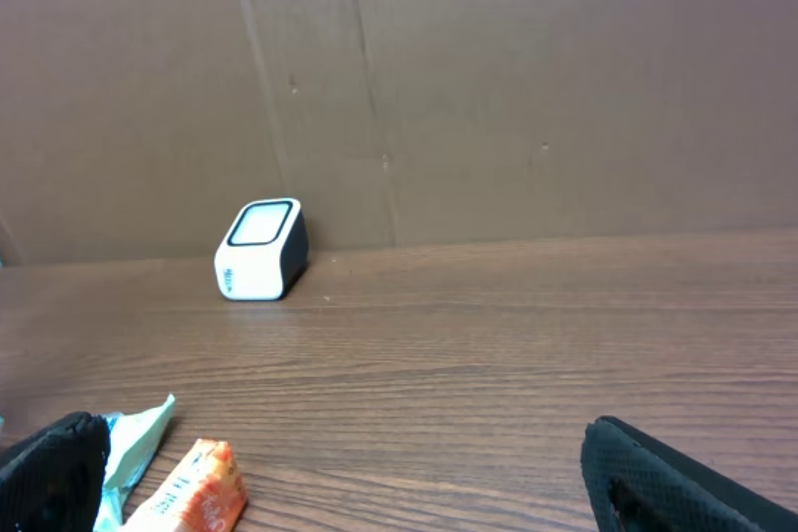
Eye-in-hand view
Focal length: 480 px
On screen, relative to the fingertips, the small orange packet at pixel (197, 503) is lower.
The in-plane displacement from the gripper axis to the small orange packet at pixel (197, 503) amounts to 3.5 inches to the left and 6.4 inches down.
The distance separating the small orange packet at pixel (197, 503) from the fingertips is 8.5 inches.
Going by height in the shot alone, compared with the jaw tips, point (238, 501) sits lower.
